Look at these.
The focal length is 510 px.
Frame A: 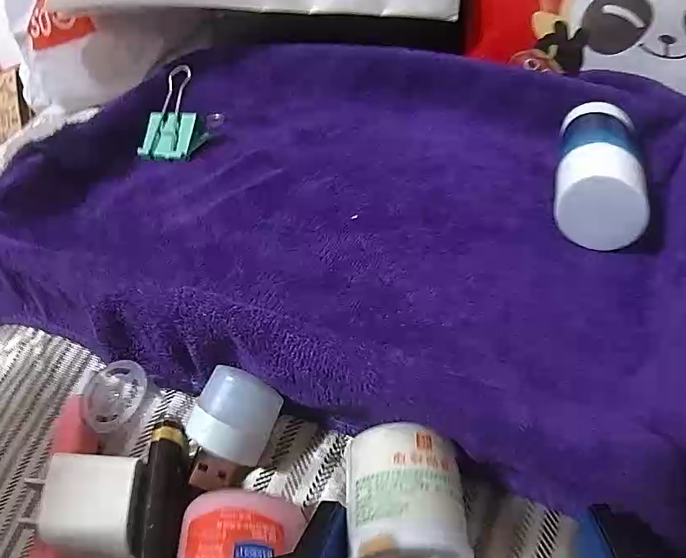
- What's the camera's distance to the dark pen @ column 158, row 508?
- Approx. 4.5 inches
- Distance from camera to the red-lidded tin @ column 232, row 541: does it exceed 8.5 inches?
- Nope
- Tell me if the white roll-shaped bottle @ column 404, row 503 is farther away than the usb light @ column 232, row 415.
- Nope
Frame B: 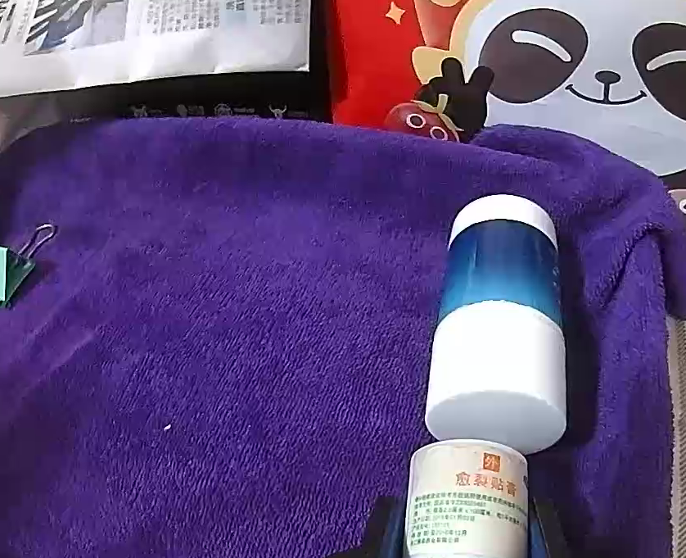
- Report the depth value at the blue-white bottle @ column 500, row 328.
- Approx. 4.6 inches
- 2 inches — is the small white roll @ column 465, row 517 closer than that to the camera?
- Nope
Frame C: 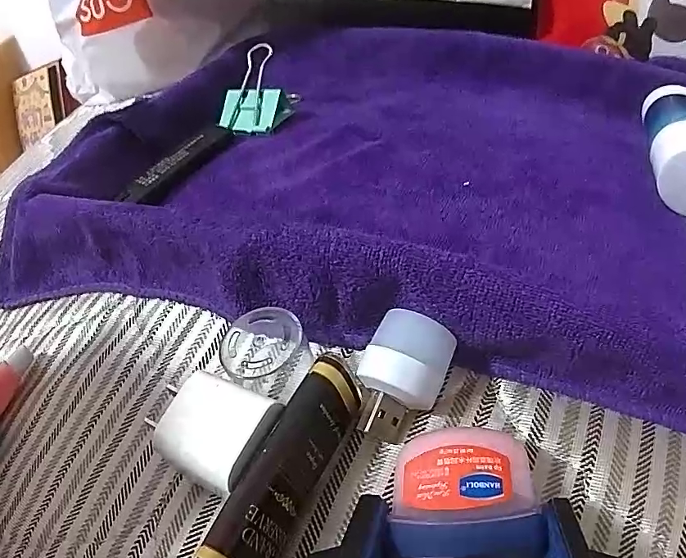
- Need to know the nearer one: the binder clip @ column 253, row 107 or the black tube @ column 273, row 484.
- The black tube
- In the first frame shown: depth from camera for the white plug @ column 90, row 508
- Approx. 4.3 inches
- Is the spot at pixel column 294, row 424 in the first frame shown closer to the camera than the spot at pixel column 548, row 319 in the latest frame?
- Nope
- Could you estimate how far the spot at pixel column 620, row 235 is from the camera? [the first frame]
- Approx. 6.7 inches
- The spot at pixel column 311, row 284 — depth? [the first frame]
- Approx. 7.2 inches
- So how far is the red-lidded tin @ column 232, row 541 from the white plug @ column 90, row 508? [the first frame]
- Approx. 1.6 inches
